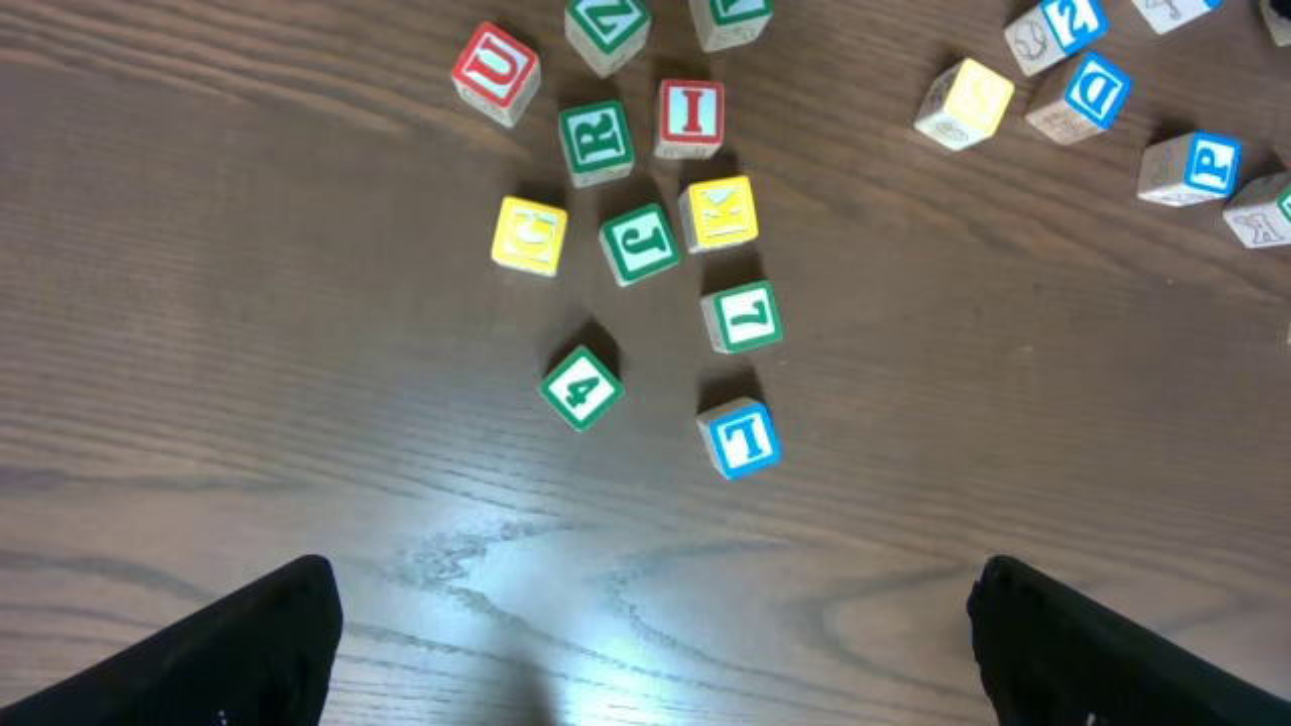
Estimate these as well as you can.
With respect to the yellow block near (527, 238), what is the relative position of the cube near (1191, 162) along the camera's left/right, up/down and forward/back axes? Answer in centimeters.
34.2 centimetres right, then 4.9 centimetres up, then 3.8 centimetres forward
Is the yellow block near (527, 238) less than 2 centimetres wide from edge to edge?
No
